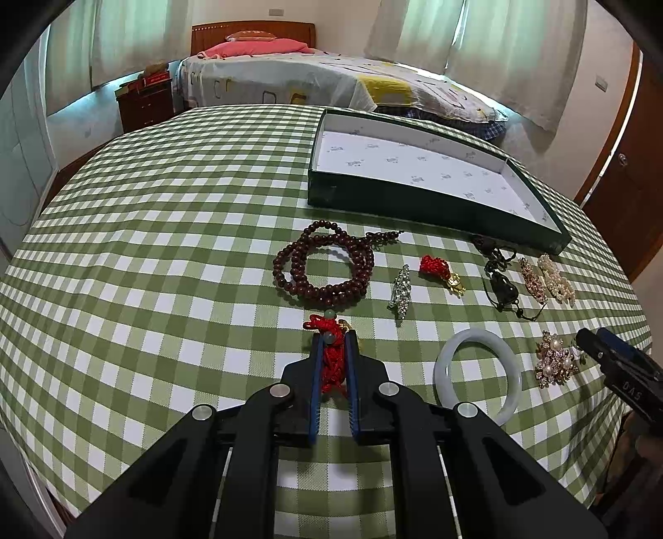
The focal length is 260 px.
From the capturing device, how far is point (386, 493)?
9.1 centimetres

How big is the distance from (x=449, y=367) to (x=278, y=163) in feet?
0.843

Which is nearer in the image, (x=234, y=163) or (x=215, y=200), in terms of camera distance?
(x=215, y=200)

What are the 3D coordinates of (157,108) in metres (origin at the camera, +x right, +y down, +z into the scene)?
(-1.360, -1.291, 1.259)

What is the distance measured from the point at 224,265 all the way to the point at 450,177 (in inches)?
11.72

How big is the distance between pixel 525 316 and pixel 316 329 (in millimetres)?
179

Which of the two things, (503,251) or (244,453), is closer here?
(244,453)

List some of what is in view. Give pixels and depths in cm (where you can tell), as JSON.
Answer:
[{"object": "red cord charm", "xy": [332, 357]}, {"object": "dark bead necklace", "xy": [323, 265]}, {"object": "dark green tray", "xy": [414, 203], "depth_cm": 20.6}]

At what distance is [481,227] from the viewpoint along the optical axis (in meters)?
0.222

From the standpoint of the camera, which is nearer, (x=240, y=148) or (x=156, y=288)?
(x=156, y=288)

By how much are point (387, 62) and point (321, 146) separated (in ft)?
6.740

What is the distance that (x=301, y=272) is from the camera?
165 millimetres

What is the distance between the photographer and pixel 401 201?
0.205 m

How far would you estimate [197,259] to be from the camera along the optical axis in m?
0.164

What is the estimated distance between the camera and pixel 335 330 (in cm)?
12.5

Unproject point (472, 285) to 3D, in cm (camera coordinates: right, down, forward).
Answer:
(11.1, 0.6, 18.5)

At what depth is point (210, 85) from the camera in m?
1.006

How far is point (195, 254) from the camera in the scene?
6.55 inches
